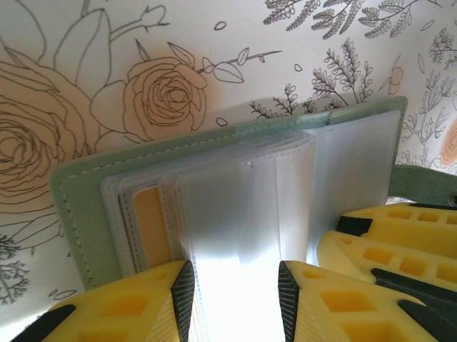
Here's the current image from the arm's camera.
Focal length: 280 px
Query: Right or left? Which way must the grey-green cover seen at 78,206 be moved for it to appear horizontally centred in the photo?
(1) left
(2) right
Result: (2)
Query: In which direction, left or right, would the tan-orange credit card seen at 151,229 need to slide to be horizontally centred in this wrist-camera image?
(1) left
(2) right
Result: (2)
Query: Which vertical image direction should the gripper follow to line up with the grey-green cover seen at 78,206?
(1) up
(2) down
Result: (1)
